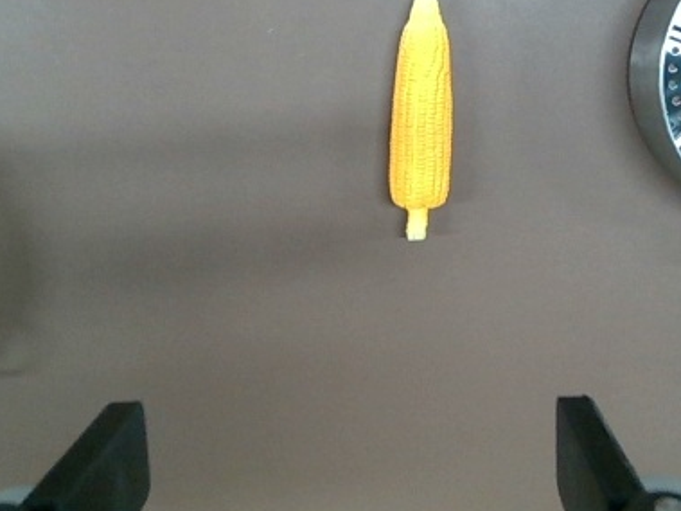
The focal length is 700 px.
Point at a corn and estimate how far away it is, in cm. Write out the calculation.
Pixel: (417, 166)
Edge pixels: (393, 113), (452, 115)
Size in pixels = √((452 − 393)² + (115 − 113)²) = 59 px
Real size ≈ 4.8 cm
Depth = focal length × real size ÷ size in pixels = 700 × 4.8 ÷ 59 = 56.9 cm
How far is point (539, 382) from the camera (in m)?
0.638
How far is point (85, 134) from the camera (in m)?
0.607
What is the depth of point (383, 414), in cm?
64.7
